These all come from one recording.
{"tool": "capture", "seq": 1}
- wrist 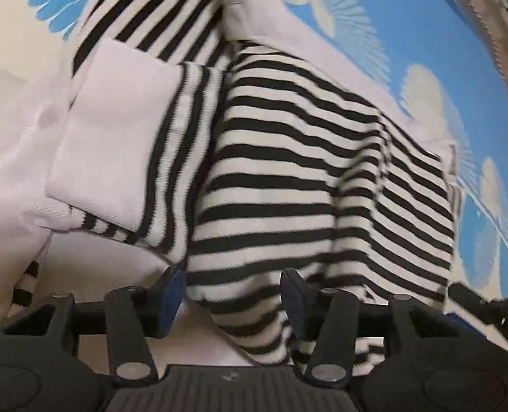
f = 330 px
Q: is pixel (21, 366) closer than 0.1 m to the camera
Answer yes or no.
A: Yes
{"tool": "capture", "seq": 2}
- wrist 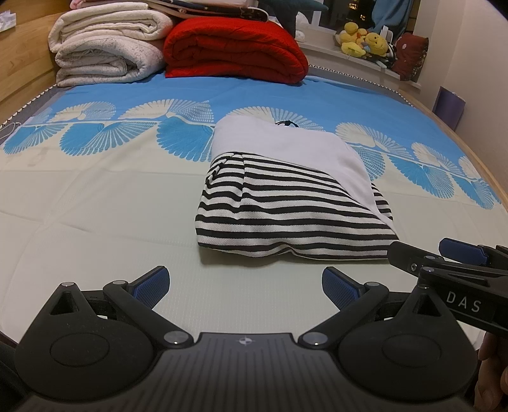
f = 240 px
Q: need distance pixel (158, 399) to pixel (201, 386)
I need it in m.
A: 0.01 m
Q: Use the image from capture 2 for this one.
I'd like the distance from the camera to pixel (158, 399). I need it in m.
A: 0.04 m
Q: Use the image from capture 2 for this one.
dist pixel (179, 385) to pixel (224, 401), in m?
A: 0.01 m
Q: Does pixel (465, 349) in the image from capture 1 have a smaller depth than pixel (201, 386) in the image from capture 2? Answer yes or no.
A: No
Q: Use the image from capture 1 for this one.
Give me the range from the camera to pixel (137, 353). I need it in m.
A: 0.07 m
